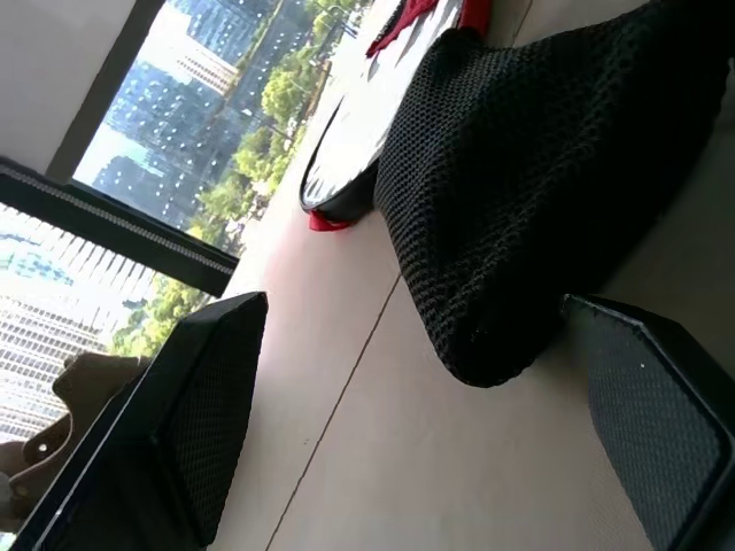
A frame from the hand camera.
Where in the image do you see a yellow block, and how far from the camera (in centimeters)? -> This photo doesn't show any yellow block.
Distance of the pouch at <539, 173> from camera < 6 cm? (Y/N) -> N
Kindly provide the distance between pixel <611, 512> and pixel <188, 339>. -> 7.4 cm
